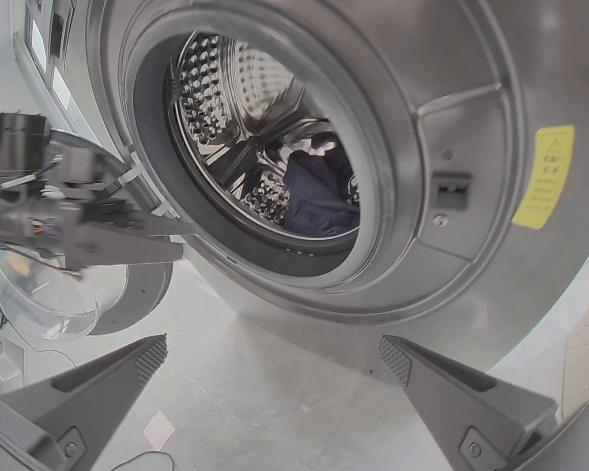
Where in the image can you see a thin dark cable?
[173, 467]

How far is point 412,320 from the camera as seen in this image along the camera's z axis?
0.688ft

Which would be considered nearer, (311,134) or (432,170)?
(432,170)

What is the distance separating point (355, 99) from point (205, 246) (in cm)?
36.0

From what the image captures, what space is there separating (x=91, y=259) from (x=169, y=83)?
0.752 ft

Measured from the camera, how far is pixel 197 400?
0.504 m

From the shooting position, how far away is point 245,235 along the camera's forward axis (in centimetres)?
37.8

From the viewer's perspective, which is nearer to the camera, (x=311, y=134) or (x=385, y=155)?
(x=385, y=155)

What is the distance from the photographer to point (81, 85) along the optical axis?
0.201 m

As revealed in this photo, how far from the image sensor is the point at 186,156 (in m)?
0.332

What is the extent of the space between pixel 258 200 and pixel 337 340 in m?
0.293

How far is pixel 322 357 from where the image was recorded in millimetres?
517

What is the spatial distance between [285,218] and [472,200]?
0.340m

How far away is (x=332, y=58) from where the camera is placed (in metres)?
0.093

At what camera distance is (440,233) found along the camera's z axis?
0.133 meters

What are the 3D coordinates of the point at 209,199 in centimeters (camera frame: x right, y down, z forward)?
(-14.5, -6.1, 37.1)

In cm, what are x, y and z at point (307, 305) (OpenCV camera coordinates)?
(2.0, 10.1, 32.7)

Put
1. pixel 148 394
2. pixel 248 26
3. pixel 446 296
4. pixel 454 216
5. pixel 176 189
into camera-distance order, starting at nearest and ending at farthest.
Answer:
pixel 248 26, pixel 454 216, pixel 446 296, pixel 176 189, pixel 148 394
